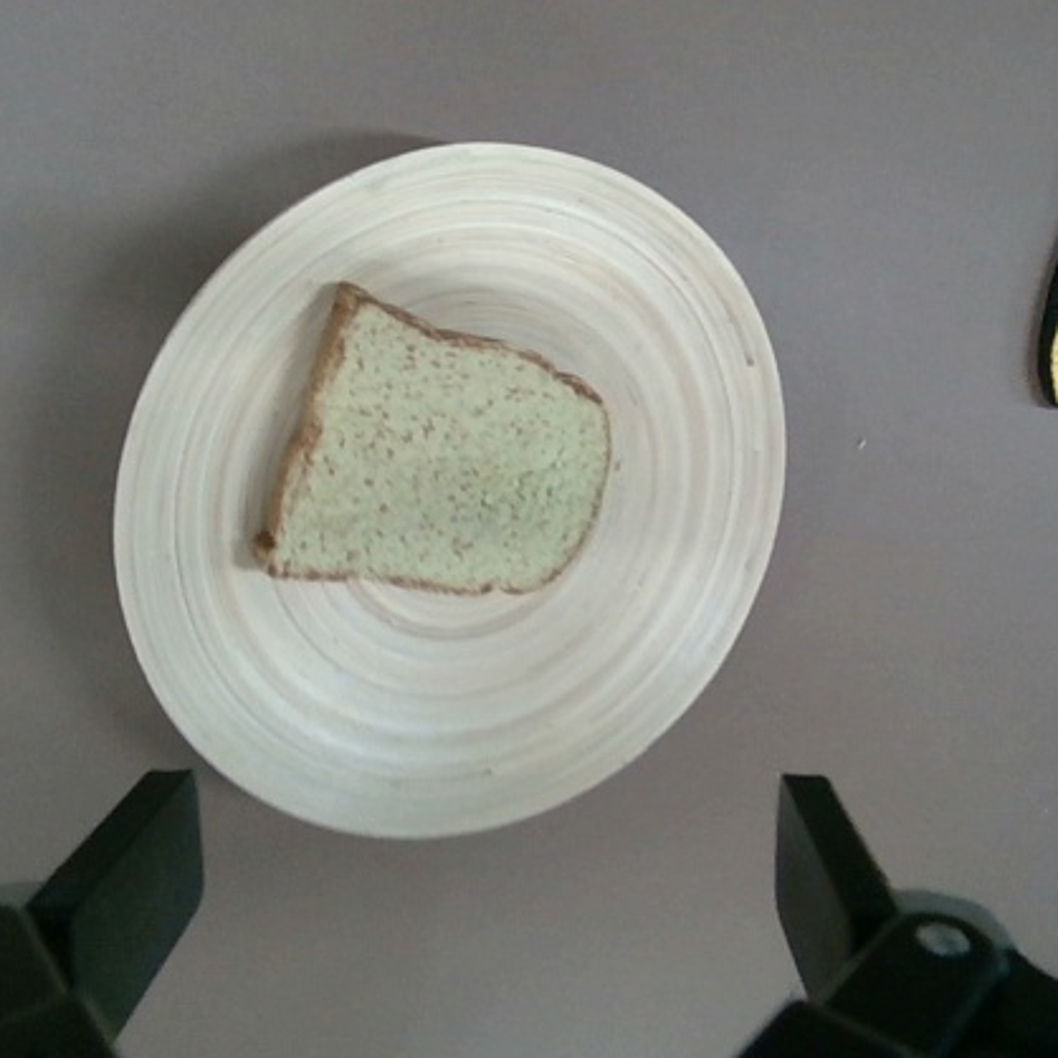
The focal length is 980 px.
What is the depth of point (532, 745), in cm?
47.1
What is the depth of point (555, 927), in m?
0.545
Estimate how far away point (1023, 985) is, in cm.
10.2
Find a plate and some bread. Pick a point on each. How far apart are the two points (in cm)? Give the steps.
Plate: at (492, 702), depth ~ 46.5 cm
Bread: at (439, 451), depth ~ 40.9 cm
Difference across the image ~ 12.0 cm
Depth difference = 46.5 - 40.9 = 5.6 cm
Straight-line distance = sqrt(difference across the image**2 + depth difference**2) = sqrt(12.0**2 + 5.6**2) = 13.2 cm
